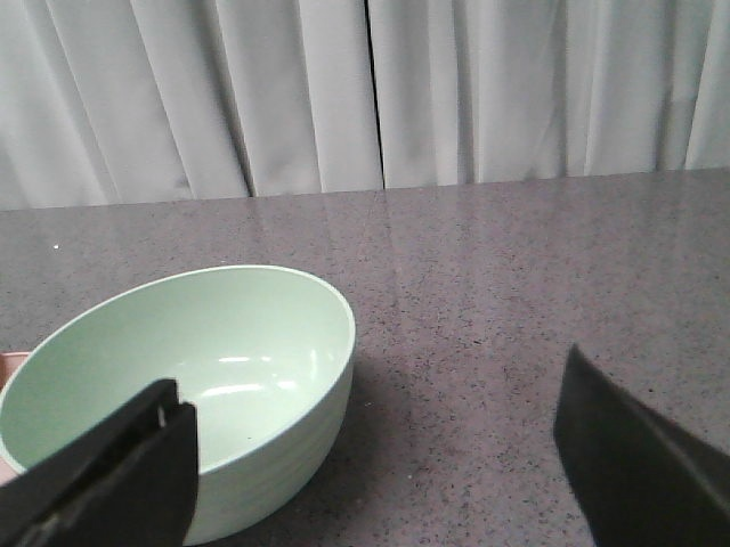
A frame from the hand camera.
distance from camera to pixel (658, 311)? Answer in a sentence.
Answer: The photo places pixel (658, 311) at a depth of 46.8 cm.
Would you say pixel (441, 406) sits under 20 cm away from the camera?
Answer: No.
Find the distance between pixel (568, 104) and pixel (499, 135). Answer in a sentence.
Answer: As the crow flies, pixel (568, 104) to pixel (499, 135) is 9.0 cm.
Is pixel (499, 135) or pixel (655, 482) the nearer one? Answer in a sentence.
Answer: Of the two, pixel (499, 135) and pixel (655, 482), the one nearest the camera is pixel (655, 482).
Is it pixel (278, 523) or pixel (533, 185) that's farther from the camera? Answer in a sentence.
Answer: As for pixel (278, 523) and pixel (533, 185), the farther away is pixel (533, 185).
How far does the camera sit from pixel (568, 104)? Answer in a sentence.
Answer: Pixel (568, 104) appears at a camera distance of 70.3 cm.
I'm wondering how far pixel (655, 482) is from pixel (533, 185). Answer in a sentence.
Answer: Going straight from pixel (533, 185) to pixel (655, 482) covers 69.4 cm.
